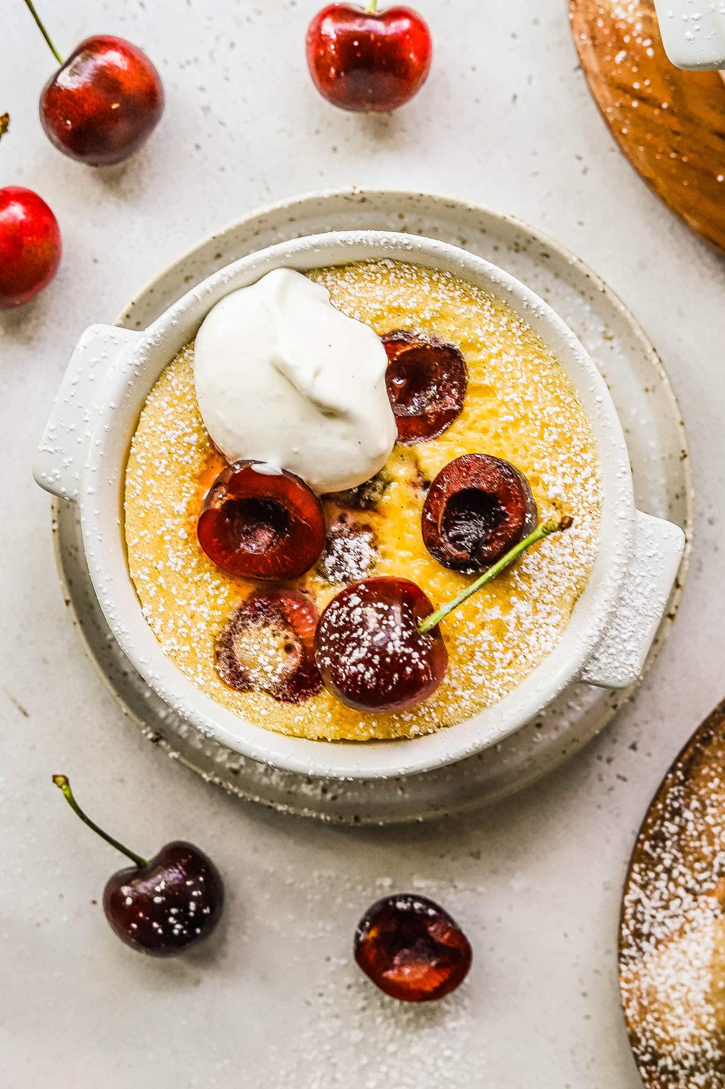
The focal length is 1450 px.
[INFO] the cherry with stem @ (395, 635) to the golden baked custard @ (383, 512) straight line: 3.1cm
[INFO] depth to the golden baked custard @ (383, 512): 30.8cm
[INFO] the cherry with stem @ (395, 635) or the speckled ceramic plate @ (650, 494) in front: The cherry with stem
